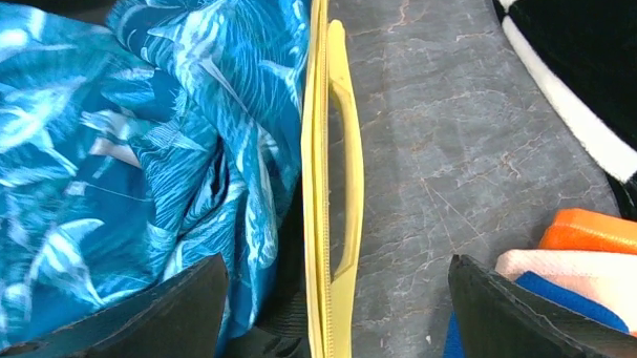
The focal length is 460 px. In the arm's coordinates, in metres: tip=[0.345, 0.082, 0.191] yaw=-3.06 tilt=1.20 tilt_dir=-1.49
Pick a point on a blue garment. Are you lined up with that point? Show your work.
Blue garment: pixel (100, 140)
Going straight down, the gripper lands at: (335, 298)
Error right in the image ≈ -0.145 m
Error up in the image ≈ 0.096 m
Image right, in the arm's axes = (cos(yaw), sin(yaw)) = (cos(-3.06), sin(-3.06)) = (-0.997, -0.082)
Image up, in the arm's axes = (-sin(yaw), cos(yaw)) = (0.082, -0.997)
Move = error right * image right + error up * image up = -0.145 * (-0.997, -0.082) + 0.096 * (0.082, -0.997) = (0.152, -0.084) m
New position = tip + move = (0.345, 0.082) + (0.152, -0.084) = (0.497, -0.002) m
Distance to move = sqrt(0.152^2 + (-0.084)^2) = 0.174 m
Lined up (within 0.02 m)? 0.174 >= 0.02, so no
